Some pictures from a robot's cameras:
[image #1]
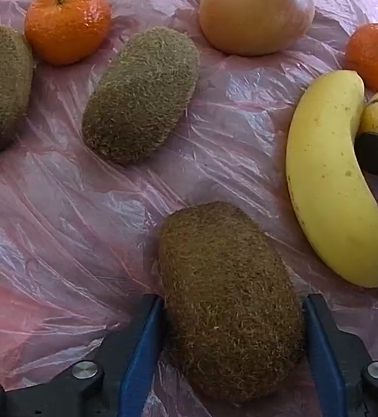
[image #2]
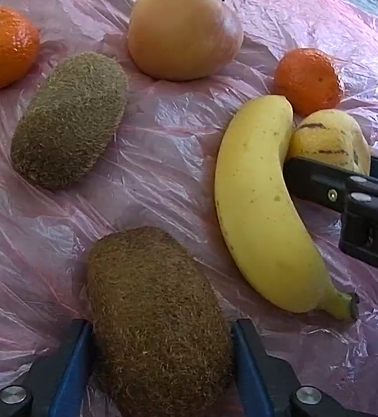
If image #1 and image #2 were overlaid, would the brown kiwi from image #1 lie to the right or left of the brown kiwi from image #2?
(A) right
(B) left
(A)
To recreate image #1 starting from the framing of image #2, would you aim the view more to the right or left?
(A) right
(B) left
(B)
